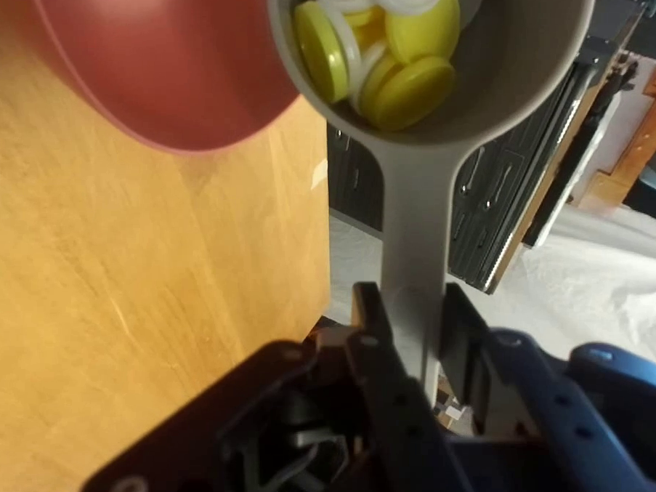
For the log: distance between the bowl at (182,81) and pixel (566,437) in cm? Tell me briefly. I'd say 19.0 centimetres.
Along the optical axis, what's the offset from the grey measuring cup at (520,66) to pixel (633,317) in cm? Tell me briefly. The gap is 180.2 centimetres.
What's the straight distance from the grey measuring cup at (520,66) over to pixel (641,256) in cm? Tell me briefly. Looks like 232.8 centimetres.
